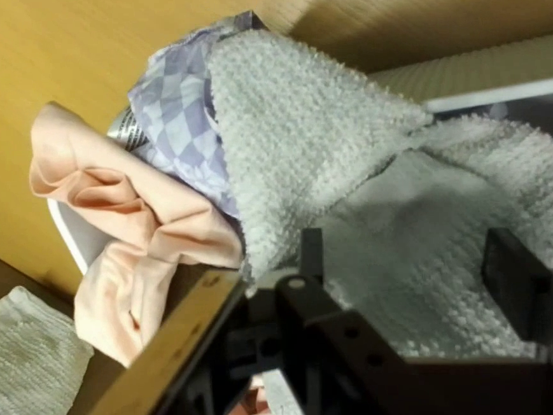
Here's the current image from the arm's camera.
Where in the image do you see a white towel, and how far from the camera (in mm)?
(308, 130), 179 mm

